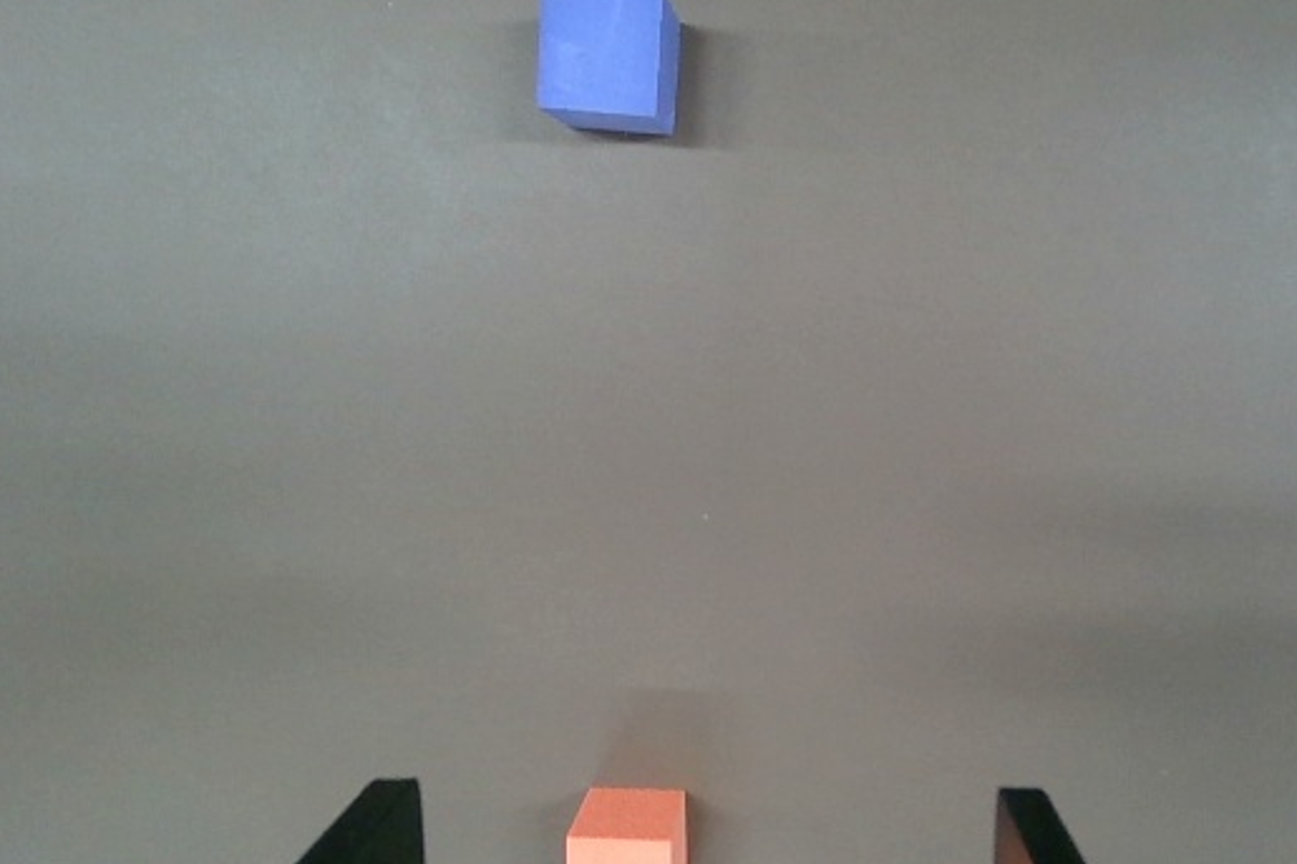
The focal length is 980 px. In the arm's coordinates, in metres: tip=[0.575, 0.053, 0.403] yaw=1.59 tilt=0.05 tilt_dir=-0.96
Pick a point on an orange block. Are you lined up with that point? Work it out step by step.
Orange block: pixel (628, 862)
Going straight down, the gripper lands at: (784, 454)
Offset right in the picture ≈ -0.087 m
Offset up in the picture ≈ -0.221 m
Picture right, in the arm's axes = (cos(yaw), sin(yaw)) = (cos(1.59), sin(1.59)) = (-0.019, 1.000)
Picture up, in the arm's axes = (-sin(yaw), cos(yaw)) = (-1.000, -0.019)
Move = offset right × picture right + offset up × picture up = -0.087 × (-0.019, 1.000) + (-0.221) × (-1.000, -0.019) = (0.223, -0.083) m
New position = tip + move = (0.575, 0.053) + (0.223, -0.083) = (0.798, -0.030) m
Distance to move = √(0.223² + (-0.083)²) = 0.238 m
Lined up (within 0.02 m)? 0.238 ≥ 0.02, so no
